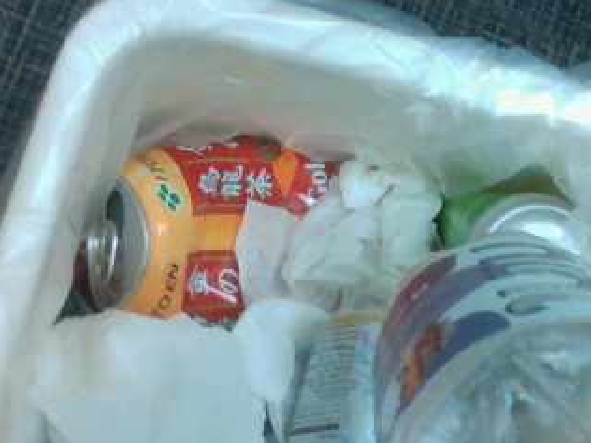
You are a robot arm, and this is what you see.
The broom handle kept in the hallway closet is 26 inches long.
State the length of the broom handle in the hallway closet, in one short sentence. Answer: The broom handle is 26 inches long.
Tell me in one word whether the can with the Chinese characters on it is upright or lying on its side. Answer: Sideways
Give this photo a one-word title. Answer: Trash
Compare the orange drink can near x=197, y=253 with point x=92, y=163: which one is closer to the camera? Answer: point x=92, y=163
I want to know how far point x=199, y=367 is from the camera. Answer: roughly 15.1 in
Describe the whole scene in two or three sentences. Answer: A white bin lined with a thin translucent plastic bag holds a mix of rubbish. Inside are an orange and red ITO EN oolong tea can, crumpled white tissues, a clear plastic bottle with a printed label, and other cans partly hidden from view. A dark, textured surface shows around the outside of the bin.
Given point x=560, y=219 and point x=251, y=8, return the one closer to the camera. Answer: point x=251, y=8
